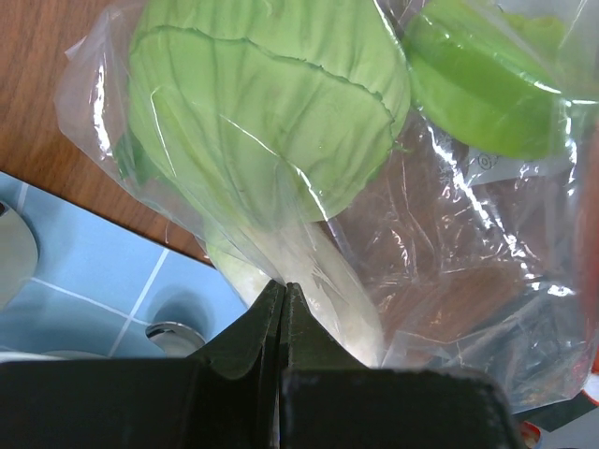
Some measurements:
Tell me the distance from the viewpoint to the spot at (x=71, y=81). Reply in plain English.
That's 0.174 metres.

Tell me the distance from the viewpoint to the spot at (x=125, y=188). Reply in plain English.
That's 0.202 metres.

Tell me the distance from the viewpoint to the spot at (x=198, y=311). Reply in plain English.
That's 0.253 metres.

